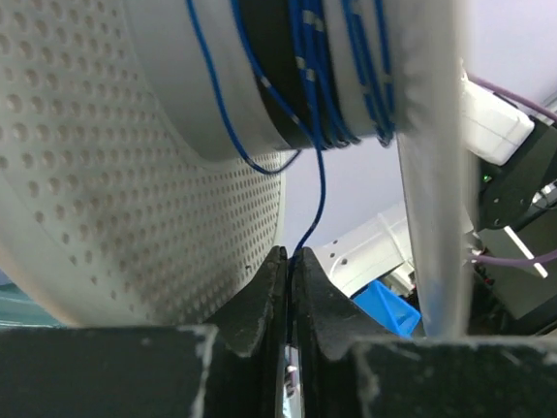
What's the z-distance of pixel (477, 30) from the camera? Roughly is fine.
26 in
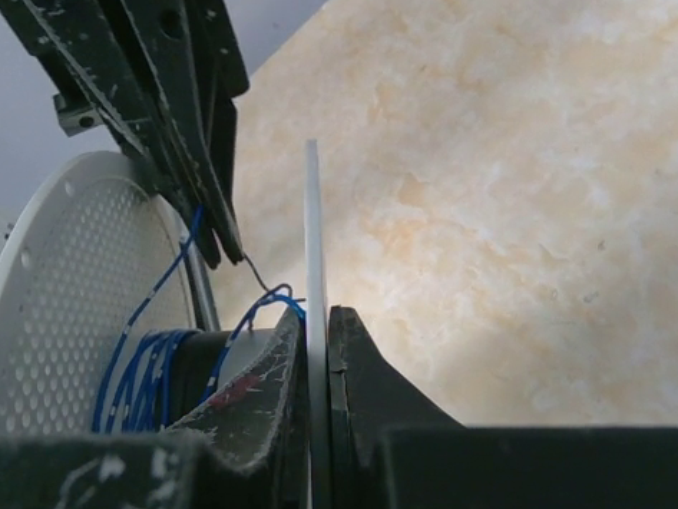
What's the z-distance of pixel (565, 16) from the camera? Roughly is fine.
20 in
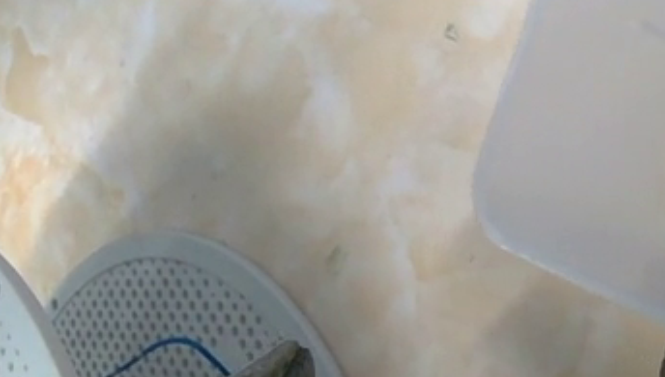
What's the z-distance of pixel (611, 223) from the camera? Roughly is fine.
6 in
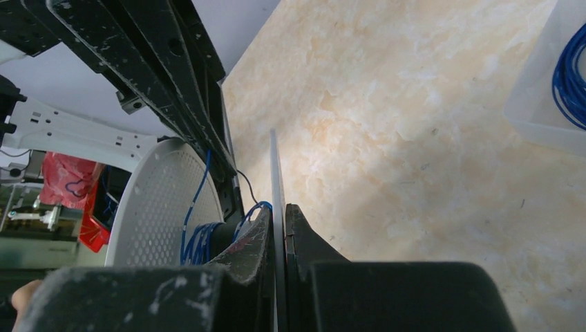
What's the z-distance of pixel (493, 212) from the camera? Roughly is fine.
10 in
